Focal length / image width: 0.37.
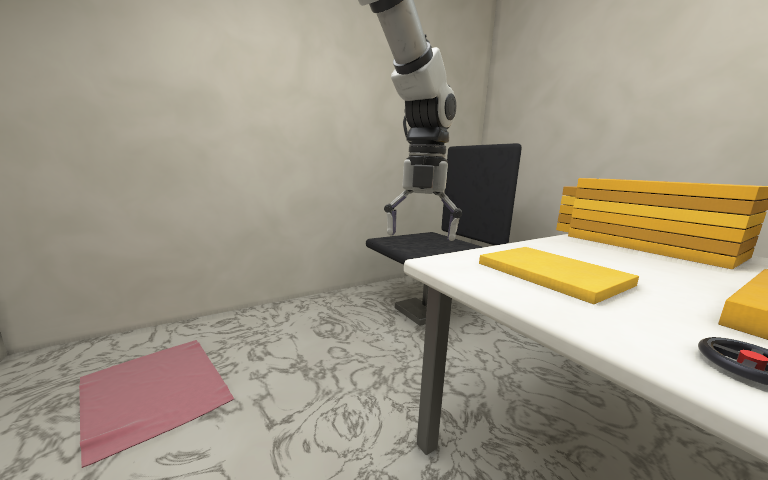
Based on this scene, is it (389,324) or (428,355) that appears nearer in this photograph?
(428,355)

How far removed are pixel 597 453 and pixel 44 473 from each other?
1.898m

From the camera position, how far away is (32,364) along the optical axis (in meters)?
1.486

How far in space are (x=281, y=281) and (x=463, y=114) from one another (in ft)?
7.170

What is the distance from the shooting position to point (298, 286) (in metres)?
2.321

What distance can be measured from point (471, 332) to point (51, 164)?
7.976 feet

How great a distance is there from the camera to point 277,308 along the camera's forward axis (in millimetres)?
2152

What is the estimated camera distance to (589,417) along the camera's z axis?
1.291 m

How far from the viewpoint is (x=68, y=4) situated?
1406mm

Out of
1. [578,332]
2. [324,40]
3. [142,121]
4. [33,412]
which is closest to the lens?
[578,332]

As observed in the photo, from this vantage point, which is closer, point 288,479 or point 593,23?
point 288,479

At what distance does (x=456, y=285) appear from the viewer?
0.782 meters

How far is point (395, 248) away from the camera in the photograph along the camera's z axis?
6.365 feet

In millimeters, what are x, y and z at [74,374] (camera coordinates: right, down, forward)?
(-1459, 634, 1429)

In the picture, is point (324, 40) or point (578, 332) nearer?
point (578, 332)

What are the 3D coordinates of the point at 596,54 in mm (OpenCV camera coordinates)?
(1498, -1307, 2137)

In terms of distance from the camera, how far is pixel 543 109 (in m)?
2.484

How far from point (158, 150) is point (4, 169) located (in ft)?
1.984

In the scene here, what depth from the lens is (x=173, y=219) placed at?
1.803 m

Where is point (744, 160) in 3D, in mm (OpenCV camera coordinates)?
(1922, -424, 1616)

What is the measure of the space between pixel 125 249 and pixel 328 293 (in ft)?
4.269

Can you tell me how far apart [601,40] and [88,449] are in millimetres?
3471

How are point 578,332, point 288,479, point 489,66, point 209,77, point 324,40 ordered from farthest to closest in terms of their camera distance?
point 489,66
point 324,40
point 209,77
point 288,479
point 578,332
